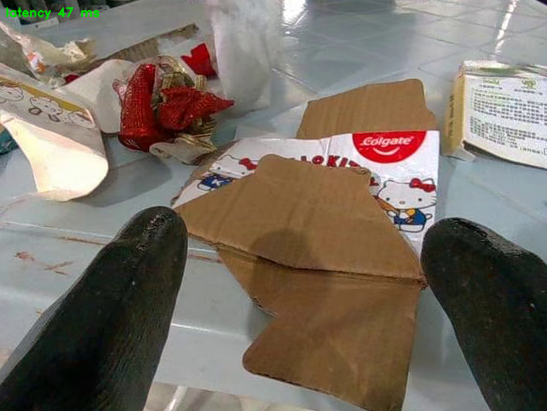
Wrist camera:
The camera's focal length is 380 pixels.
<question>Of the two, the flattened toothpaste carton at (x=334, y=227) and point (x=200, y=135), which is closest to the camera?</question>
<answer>the flattened toothpaste carton at (x=334, y=227)</answer>
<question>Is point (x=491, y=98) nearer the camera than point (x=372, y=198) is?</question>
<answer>no</answer>
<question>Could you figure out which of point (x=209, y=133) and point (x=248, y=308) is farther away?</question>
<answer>point (x=209, y=133)</answer>
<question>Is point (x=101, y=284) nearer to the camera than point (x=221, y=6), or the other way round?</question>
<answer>point (x=101, y=284)</answer>
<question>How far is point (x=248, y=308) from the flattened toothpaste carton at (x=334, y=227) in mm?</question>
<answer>~45 mm</answer>
